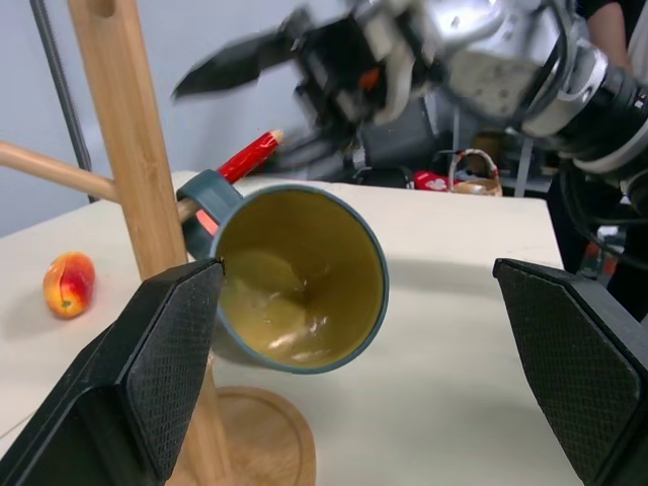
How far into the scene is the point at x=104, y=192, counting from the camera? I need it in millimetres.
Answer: Approx. 166 millimeters.
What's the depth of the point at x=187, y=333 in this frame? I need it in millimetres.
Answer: Approx. 78 millimeters.
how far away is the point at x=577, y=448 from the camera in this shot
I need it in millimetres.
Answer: Approx. 69 millimeters.
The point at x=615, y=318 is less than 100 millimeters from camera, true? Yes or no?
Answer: Yes.
